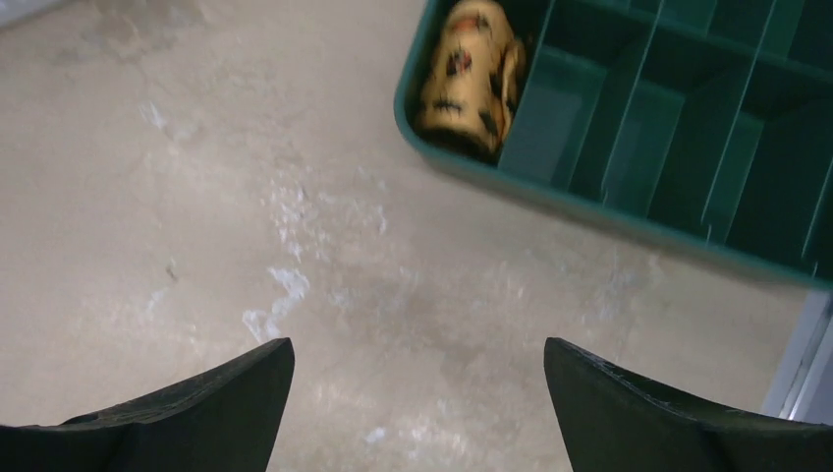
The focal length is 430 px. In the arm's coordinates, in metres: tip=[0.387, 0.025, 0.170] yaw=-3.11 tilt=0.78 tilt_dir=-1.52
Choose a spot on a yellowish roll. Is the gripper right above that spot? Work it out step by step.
Yellowish roll: at (470, 90)
Where the gripper would land: (422, 302)
Error right in the picture ≈ 0.027 m
Error up in the picture ≈ 0.118 m
Picture right, in the arm's axes = (cos(yaw), sin(yaw)) = (cos(-3.11), sin(-3.11)) = (-1.000, -0.032)
Picture up, in the arm's axes = (-sin(yaw), cos(yaw)) = (0.032, -1.000)
Move = error right × picture right + error up × picture up = 0.027 × (-1.000, -0.032) + 0.118 × (0.032, -1.000) = (-0.023, -0.119) m
New position = tip + move = (0.387, 0.025) + (-0.023, -0.119) = (0.364, -0.094) m
Length of the move = √((-0.023)² + (-0.119)²) = 0.121 m
Lined up (within 0.02 m)? 0.121 ≥ 0.02, so no
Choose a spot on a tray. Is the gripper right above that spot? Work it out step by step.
Tray: at (669, 140)
Where the gripper would land: (422, 302)
Error right in the picture ≈ 0.180 m
Error up in the picture ≈ 0.115 m
Picture right, in the arm's axes = (cos(yaw), sin(yaw)) = (cos(-3.11), sin(-3.11)) = (-1.000, -0.032)
Picture up, in the arm's axes = (-sin(yaw), cos(yaw)) = (0.032, -1.000)
Move = error right × picture right + error up × picture up = 0.180 × (-1.000, -0.032) + 0.115 × (0.032, -1.000) = (-0.176, -0.121) m
New position = tip + move = (0.387, 0.025) + (-0.176, -0.121) = (0.211, -0.096) m
Length of the move = √((-0.176)² + (-0.121)²) = 0.214 m
Lined up (within 0.02 m)? 0.214 ≥ 0.02, so no
